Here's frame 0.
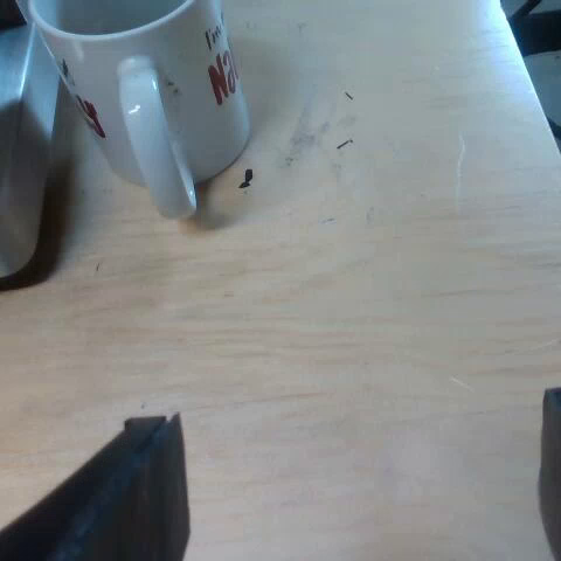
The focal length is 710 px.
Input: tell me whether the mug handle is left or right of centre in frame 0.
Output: left
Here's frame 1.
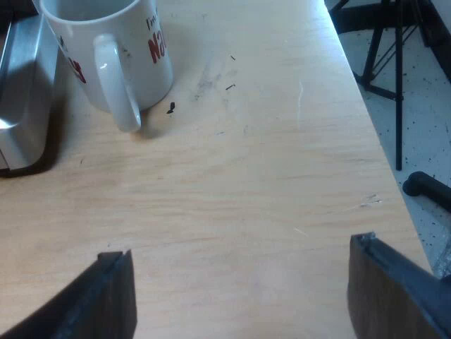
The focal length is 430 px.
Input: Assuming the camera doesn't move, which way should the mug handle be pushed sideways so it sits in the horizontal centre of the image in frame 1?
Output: right
